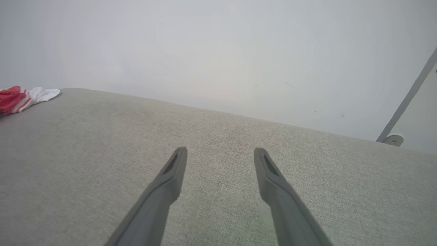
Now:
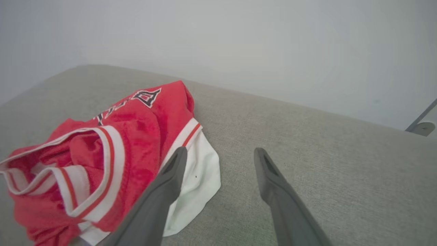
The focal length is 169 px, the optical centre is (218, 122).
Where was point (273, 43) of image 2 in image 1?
[240, 64]
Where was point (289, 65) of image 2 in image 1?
[257, 84]
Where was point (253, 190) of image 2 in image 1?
[205, 200]
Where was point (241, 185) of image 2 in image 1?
[194, 195]
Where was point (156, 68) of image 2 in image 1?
[134, 91]
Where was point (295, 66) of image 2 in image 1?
[263, 84]
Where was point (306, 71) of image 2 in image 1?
[273, 89]
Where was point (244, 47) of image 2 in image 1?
[215, 68]
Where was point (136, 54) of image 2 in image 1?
[115, 78]
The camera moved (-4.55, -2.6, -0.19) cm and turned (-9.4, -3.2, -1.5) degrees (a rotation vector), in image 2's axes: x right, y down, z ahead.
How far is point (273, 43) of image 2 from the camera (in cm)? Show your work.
Same point in image 1: (240, 64)
Lens distortion: small
Without the rotation = (240, 64) rotated by (9.4, 3.2, 1.5) degrees = (254, 31)
Shift in x = 254 - 273 = -19 px
Pixels from centre = 254 - 218 = 36 px
Depth = (focal length * move right - pixels from centre * move ahead) / shift = (169 * (-4.55) - 36 * (-0.19)) / (-19) = (-768.95 - (-6.84)) / (-19) = -762.11 / (-19) = 40.1 cm
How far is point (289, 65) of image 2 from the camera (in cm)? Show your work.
Same point in image 1: (257, 84)
Lens distortion: small
Without the rotation = (257, 84) rotated by (9.4, 3.2, 1.5) degrees = (271, 54)
Shift in x = 271 - 289 = -18 px
Pixels from centre = 271 - 218 = 53 px
Depth = (focal length * move right - pixels from centre * move ahead) / shift = (169 * (-4.55) - 53 * (-0.19)) / (-18) = (-768.95 - (-10.07)) / (-18) = -758.88 / (-18) = 42.2 cm
